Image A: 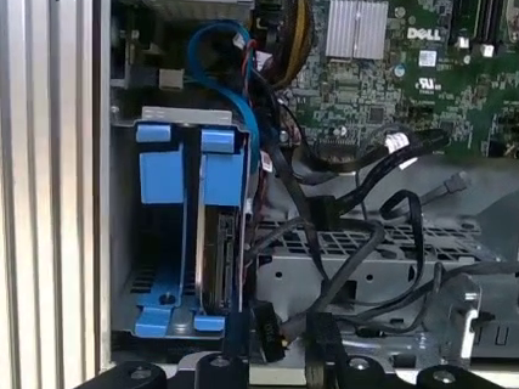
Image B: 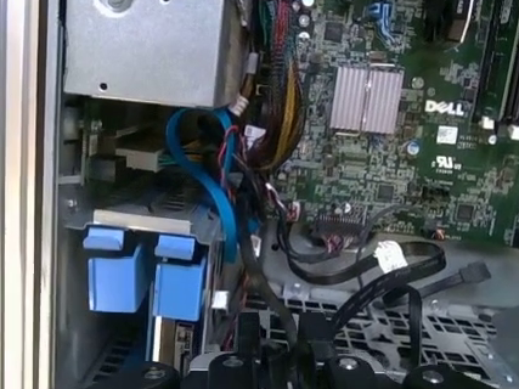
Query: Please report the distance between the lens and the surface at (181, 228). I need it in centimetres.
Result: 21.2cm
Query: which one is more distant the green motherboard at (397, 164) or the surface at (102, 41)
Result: the green motherboard at (397, 164)
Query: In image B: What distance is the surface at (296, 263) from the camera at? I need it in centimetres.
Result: 36.9cm
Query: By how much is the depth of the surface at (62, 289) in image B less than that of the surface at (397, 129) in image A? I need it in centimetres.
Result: 15.7cm
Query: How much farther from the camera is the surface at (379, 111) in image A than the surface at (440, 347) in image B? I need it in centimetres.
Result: 5.5cm
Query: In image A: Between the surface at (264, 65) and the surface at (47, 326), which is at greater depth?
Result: the surface at (47, 326)
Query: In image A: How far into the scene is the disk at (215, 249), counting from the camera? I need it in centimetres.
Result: 25.6cm
